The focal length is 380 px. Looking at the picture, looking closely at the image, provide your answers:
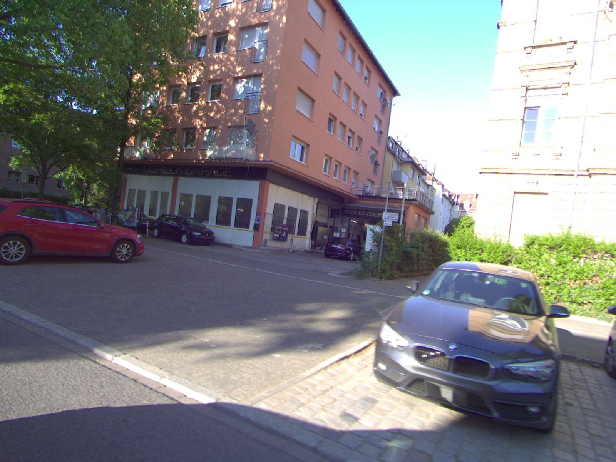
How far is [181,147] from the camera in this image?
23.2 meters

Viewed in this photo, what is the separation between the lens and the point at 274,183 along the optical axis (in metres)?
22.2

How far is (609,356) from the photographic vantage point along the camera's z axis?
5.78m

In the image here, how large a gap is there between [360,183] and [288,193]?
442 inches

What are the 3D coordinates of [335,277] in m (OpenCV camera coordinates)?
(1.05, 1.70, 14.50)

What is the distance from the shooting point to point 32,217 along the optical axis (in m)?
9.45

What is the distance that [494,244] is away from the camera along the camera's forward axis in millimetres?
11951

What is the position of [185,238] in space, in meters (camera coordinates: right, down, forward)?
(-6.59, 0.42, 20.67)

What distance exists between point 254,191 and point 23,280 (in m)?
14.4

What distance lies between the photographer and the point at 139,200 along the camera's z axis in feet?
94.8

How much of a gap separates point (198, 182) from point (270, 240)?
19.7ft

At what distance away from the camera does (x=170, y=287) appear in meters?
8.52

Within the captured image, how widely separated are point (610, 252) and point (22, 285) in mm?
14145

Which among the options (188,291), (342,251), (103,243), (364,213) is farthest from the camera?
(364,213)

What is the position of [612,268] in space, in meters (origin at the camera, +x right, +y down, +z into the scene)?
(8.37, 0.99, 10.24)

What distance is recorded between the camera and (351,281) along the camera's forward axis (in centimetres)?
1337

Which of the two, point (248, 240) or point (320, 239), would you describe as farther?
point (320, 239)

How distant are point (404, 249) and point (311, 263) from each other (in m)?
4.45

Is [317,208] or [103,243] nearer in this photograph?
[103,243]

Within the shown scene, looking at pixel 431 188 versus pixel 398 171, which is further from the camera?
pixel 431 188

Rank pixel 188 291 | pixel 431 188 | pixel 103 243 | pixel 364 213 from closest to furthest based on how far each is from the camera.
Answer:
pixel 188 291, pixel 103 243, pixel 364 213, pixel 431 188

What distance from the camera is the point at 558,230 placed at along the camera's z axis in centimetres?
1379

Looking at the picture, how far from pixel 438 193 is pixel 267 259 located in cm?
6098
